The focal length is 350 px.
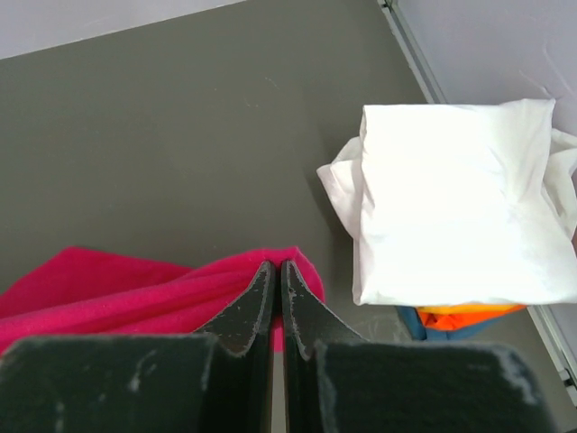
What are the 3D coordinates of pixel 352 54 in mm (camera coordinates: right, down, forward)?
(97, -251, 535)

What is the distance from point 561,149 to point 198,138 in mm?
433

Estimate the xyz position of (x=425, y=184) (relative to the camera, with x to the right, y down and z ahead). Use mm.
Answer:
(145, -37, 372)

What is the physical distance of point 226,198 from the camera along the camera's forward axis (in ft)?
1.54

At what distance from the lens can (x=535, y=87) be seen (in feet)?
1.31

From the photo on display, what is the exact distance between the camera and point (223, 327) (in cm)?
7.9

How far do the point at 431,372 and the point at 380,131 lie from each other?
0.37 m

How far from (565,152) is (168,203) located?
456mm

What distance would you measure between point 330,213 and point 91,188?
0.32 meters

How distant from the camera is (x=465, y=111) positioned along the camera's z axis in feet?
1.25

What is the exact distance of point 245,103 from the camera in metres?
0.51

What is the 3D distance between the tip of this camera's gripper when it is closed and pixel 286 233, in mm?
307

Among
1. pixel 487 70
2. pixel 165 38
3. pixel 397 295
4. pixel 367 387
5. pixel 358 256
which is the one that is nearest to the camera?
pixel 367 387

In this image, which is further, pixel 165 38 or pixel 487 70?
pixel 165 38

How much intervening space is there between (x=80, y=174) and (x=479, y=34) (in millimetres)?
563

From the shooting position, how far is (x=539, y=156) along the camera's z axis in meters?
0.37

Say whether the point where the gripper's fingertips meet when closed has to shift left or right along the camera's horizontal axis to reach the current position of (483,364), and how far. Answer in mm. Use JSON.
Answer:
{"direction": "right", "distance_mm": 22}

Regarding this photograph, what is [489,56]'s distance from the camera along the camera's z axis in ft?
1.49

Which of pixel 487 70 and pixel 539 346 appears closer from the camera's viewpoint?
pixel 539 346

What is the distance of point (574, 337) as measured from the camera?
43.1 cm

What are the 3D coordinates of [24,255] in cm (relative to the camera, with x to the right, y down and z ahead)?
(-33.6, 4.6, 44.5)

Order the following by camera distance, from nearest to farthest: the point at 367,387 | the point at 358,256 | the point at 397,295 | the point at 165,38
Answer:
the point at 367,387 → the point at 397,295 → the point at 358,256 → the point at 165,38

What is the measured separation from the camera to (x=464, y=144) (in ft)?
1.24

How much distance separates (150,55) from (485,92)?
486mm

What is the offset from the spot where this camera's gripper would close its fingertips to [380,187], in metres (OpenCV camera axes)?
(0.102, -0.054, 0.226)

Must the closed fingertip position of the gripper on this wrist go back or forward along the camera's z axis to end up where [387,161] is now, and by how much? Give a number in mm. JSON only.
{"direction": "forward", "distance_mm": 227}

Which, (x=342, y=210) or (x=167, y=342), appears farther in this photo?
(x=342, y=210)
